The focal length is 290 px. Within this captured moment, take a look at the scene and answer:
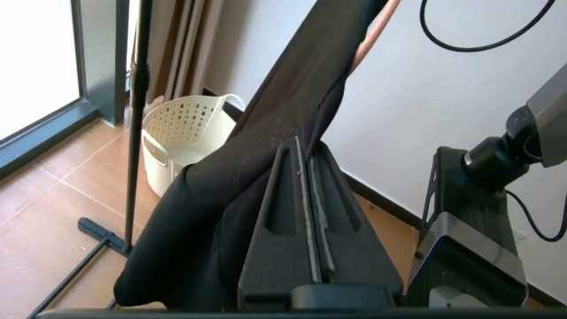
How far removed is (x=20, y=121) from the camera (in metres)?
1.107

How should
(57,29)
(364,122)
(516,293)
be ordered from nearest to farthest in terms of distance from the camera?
(516,293) < (57,29) < (364,122)

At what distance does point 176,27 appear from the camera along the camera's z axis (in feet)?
3.863

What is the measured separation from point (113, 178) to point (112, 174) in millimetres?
22

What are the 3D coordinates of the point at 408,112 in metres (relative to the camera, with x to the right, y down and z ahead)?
(0.578, -0.216, 1.294)

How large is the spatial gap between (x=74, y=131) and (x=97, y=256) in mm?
585

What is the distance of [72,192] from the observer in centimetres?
108.3

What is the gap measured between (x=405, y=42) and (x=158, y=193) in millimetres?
1179

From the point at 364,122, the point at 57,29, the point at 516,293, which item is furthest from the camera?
the point at 364,122

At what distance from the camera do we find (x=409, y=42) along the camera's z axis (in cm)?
113.5

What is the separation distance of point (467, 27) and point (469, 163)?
30.43 inches

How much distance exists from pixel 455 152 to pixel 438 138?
0.822 m

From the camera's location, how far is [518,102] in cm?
111.7

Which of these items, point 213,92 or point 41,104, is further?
point 213,92

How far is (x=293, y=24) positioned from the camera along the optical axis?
1234mm

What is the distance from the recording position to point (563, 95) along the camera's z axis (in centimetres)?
40.6

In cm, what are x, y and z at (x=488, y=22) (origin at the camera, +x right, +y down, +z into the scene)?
(73.7, -48.8, 101.1)

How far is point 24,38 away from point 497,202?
1.439 meters

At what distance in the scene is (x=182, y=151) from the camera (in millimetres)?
1354

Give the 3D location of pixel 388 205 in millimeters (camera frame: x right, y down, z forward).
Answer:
(612, 258, 1634)

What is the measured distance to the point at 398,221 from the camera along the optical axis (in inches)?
64.96

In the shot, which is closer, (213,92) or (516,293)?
(516,293)
